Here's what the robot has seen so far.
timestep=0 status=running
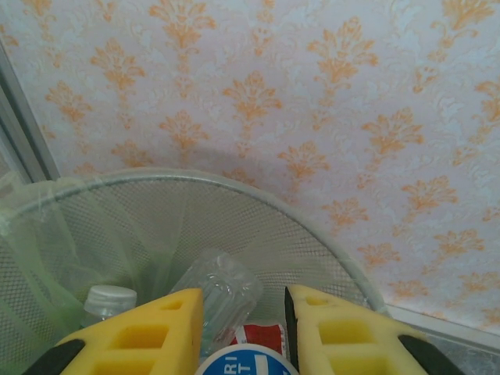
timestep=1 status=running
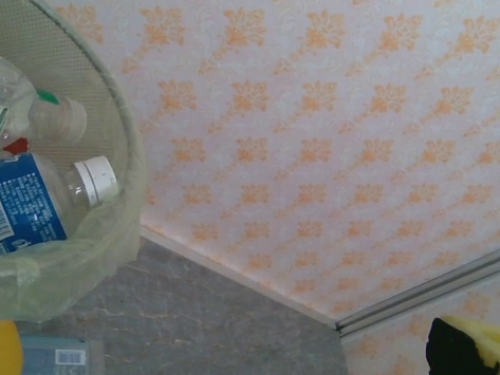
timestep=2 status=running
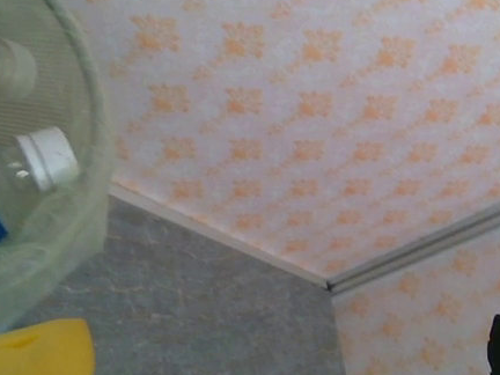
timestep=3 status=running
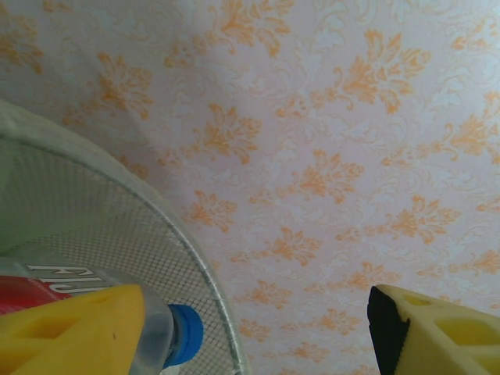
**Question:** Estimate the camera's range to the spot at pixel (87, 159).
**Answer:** Approximately 12.7 cm

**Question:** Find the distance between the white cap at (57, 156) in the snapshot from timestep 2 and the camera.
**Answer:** Approximately 23.8 cm

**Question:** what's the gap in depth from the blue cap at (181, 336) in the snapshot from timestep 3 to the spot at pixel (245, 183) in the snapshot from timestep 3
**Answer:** Approximately 13.7 cm

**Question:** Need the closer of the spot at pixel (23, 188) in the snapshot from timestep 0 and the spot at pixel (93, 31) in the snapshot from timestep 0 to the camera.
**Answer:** The spot at pixel (23, 188) in the snapshot from timestep 0

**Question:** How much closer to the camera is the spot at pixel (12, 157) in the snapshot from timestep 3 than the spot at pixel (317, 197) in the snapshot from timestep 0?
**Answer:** 27.5 cm

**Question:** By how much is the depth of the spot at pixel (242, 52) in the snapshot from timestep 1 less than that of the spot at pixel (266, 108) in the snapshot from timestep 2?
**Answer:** 9.6 cm

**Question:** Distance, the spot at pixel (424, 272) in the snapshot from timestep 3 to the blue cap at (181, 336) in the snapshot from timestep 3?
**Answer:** Approximately 26.8 cm

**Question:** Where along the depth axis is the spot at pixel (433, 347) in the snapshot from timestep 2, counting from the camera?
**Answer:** Approximately 86.3 cm

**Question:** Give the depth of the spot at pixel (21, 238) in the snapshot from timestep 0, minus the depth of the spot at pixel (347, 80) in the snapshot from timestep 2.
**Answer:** -38.3 cm

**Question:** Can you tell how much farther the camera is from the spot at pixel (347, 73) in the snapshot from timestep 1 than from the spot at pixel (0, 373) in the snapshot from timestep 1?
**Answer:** Approximately 45.6 cm

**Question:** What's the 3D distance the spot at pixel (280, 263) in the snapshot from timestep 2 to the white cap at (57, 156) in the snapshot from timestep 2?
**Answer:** Approximately 71.1 cm

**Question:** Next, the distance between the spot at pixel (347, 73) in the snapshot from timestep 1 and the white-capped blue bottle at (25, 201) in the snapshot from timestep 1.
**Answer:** Approximately 43.1 cm

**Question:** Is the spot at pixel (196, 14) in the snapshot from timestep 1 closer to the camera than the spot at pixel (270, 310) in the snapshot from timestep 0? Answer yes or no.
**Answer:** No

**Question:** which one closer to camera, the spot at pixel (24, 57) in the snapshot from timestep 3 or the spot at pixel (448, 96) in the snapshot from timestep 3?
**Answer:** The spot at pixel (448, 96) in the snapshot from timestep 3

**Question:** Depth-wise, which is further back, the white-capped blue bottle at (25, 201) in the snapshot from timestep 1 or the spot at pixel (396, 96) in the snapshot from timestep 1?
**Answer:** The spot at pixel (396, 96) in the snapshot from timestep 1

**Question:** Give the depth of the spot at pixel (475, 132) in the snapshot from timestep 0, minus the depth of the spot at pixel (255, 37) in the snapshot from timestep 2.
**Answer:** -23.2 cm

